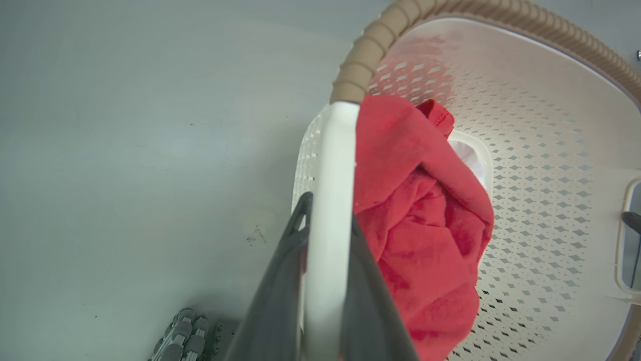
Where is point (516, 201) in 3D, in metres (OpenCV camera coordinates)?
(0.204, 0.012, 0.251)

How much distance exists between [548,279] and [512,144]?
0.441ft

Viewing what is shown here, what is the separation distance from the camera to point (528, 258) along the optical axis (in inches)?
9.44

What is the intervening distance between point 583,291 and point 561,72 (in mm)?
192

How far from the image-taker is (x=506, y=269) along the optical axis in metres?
0.253

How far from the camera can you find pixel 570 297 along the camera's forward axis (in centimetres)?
20.8

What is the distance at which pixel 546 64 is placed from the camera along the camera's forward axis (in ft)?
0.452

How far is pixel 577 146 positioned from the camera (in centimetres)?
19.4

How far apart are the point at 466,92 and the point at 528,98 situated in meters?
0.045

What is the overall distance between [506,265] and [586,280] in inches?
2.54

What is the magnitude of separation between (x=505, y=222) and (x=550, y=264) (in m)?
0.055

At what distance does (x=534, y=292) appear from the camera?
9.04 inches

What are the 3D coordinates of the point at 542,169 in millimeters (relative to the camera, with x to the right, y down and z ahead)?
(212, -20, 227)

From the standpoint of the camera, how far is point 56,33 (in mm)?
278

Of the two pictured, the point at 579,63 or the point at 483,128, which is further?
the point at 483,128

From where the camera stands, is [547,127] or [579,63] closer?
[579,63]

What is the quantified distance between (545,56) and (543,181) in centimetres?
14.7

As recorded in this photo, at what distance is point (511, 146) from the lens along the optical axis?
239mm

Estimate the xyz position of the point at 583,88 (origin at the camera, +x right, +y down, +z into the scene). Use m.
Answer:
(0.170, -0.066, 0.148)

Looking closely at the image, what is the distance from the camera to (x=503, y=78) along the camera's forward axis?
0.528 ft
